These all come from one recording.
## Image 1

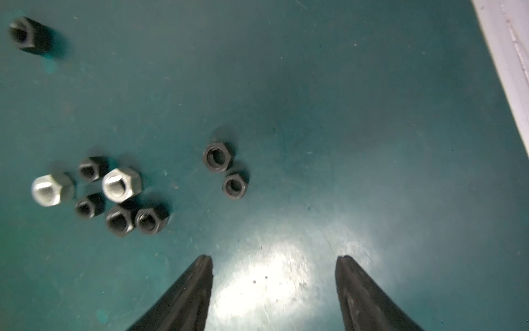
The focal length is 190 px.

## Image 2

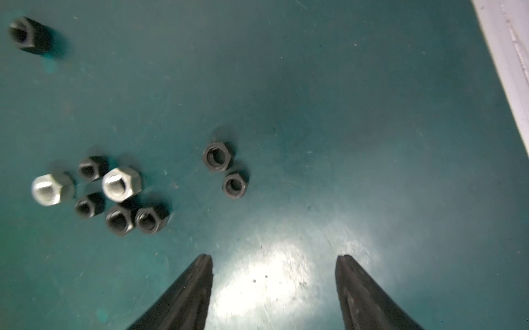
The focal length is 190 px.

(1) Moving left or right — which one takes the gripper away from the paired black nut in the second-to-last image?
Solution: right
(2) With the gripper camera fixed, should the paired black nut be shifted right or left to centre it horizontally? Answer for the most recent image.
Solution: right
